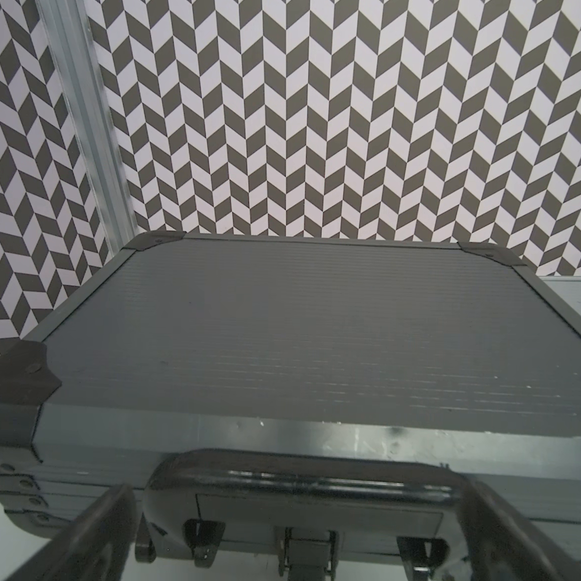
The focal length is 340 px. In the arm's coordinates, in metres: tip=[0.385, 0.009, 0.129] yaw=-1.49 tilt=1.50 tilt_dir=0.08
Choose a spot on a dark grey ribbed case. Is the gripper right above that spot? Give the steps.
Dark grey ribbed case: at (318, 335)
Spot straight below the gripper: (262, 504)
Offset right in the image ≈ 0.030 m
Offset up in the image ≈ 0.084 m
Image right, in the arm's axes = (cos(yaw), sin(yaw)) = (cos(-1.49), sin(-1.49)) = (0.081, -0.997)
Image up, in the arm's axes = (-sin(yaw), cos(yaw)) = (0.997, 0.081)
Move = offset right · image right + offset up · image up = 0.030 · (0.081, -0.997) + 0.084 · (0.997, 0.081) = (0.086, -0.023) m
Target = tip + move = (0.385, 0.009) + (0.086, -0.023) = (0.471, -0.014) m
Distance to move = √(0.086² + (-0.023)²) = 0.089 m
Lined up (within 0.02 m)? 0.089 ≥ 0.02, so no
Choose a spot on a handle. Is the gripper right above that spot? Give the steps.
Handle: at (302, 475)
Spot straight below the gripper: (262, 504)
Offset right in the image ≈ 0.013 m
Offset up in the image ≈ 0.007 m
Image right, in the arm's axes = (cos(yaw), sin(yaw)) = (cos(-1.49), sin(-1.49)) = (0.081, -0.997)
Image up, in the arm's axes = (-sin(yaw), cos(yaw)) = (0.997, 0.081)
Move = offset right · image right + offset up · image up = 0.013 · (0.081, -0.997) + 0.007 · (0.997, 0.081) = (0.008, -0.012) m
Target = tip + move = (0.385, 0.009) + (0.008, -0.012) = (0.393, -0.003) m
Distance to move = √(0.008² + (-0.012)²) = 0.014 m
Lined up (within 0.02 m)? 0.014 < 0.02, so yes
